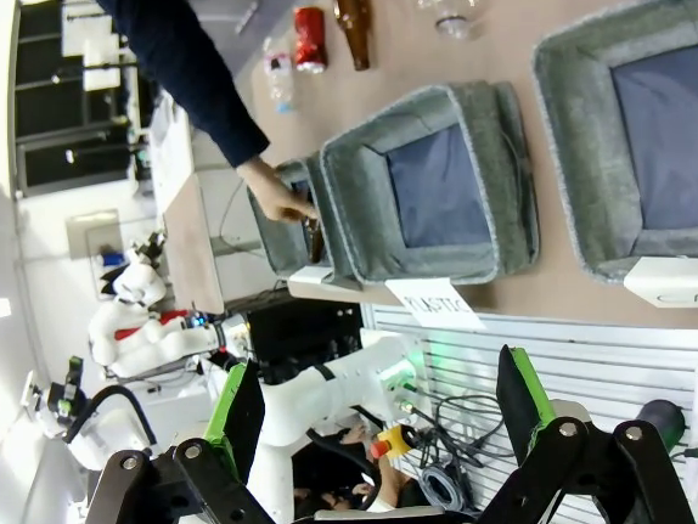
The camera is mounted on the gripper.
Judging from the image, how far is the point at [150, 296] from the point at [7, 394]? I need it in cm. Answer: about 271.8 cm
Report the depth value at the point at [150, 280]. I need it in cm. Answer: about 189.7 cm
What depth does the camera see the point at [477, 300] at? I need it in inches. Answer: about 23.3 in
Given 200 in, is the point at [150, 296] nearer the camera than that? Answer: yes
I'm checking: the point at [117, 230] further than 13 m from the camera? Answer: no
